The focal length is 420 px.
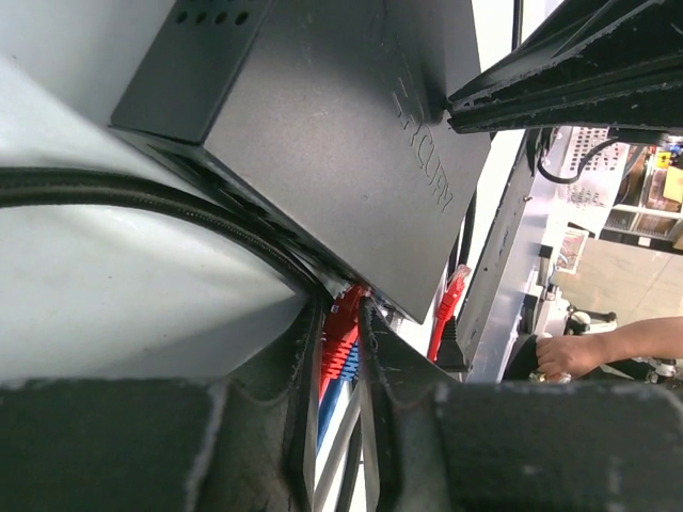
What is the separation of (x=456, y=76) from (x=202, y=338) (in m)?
0.13

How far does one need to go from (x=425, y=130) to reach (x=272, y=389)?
0.11m

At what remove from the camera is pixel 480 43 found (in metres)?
0.25

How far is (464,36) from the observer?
15.4 centimetres

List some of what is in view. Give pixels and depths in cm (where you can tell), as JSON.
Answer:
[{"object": "plug", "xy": [342, 325], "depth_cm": 15.2}, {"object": "thick black braided cable", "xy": [159, 197]}, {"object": "blue cable", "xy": [330, 410]}, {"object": "switch", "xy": [320, 139], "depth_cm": 9.6}]

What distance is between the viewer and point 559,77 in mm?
118

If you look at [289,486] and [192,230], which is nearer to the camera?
[289,486]

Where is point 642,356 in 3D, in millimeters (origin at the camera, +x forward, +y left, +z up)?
(932, -672, -220)

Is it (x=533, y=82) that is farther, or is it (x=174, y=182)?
(x=533, y=82)

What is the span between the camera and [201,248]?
4.14 inches

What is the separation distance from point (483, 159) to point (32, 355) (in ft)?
0.67

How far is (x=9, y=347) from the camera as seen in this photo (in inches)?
2.88

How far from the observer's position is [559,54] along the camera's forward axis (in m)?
0.12

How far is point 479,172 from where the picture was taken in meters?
0.22

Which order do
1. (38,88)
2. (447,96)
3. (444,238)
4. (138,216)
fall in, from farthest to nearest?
(444,238)
(447,96)
(138,216)
(38,88)

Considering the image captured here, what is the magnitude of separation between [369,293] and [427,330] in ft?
0.52

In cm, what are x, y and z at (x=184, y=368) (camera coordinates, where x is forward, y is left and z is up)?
(11.0, 4.3, -2.9)

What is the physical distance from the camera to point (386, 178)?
131 millimetres
